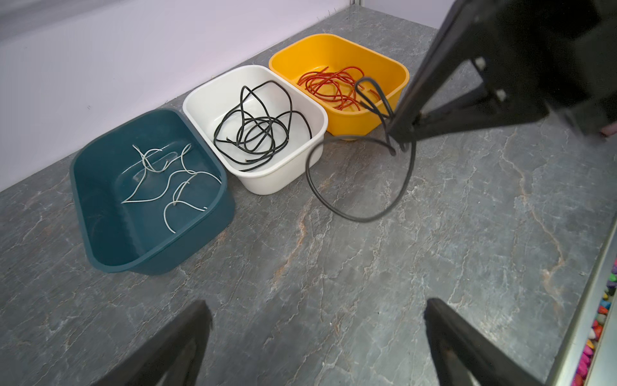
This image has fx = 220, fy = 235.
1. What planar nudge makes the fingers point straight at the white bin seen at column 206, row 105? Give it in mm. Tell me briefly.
Roughly 192 mm left and 39 mm up.
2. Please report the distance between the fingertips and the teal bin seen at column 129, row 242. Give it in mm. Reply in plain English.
About 325 mm from the teal bin seen at column 129, row 242.
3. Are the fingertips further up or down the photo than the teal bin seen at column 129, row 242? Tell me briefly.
The fingertips are further down in the photo.
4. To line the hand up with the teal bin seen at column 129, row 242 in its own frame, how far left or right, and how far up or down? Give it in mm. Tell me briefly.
Move 250 mm left and 106 mm down.
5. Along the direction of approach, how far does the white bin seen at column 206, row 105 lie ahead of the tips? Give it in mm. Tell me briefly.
Something like 368 mm.
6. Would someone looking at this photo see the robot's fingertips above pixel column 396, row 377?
Yes.
